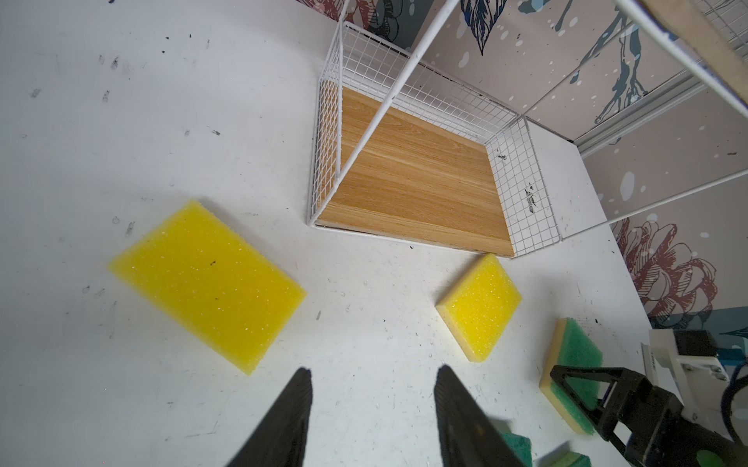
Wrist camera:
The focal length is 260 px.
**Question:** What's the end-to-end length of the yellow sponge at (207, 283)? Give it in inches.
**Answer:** 4.5

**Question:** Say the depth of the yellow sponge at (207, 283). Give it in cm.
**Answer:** 19.0

